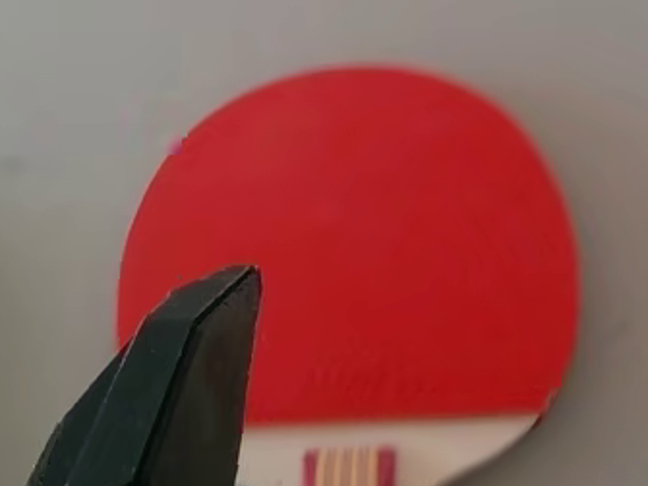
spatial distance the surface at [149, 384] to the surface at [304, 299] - 15 centimetres
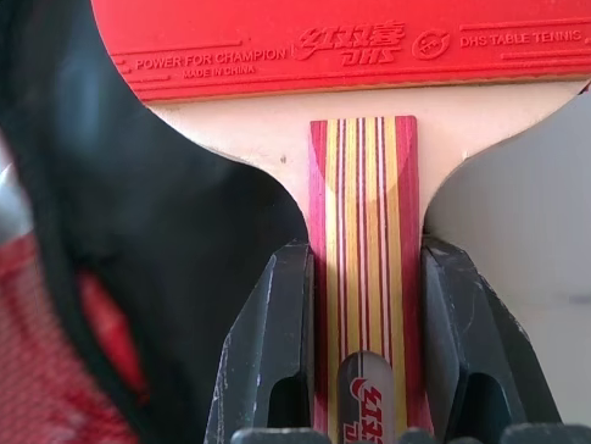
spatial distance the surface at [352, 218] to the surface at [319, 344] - 3 centimetres
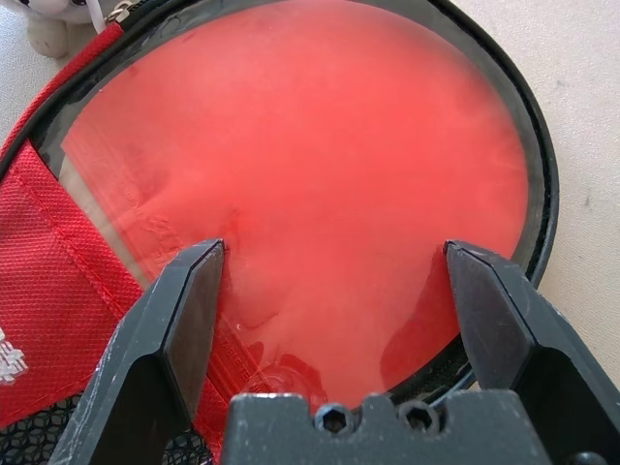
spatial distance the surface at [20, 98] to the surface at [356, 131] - 13 centimetres
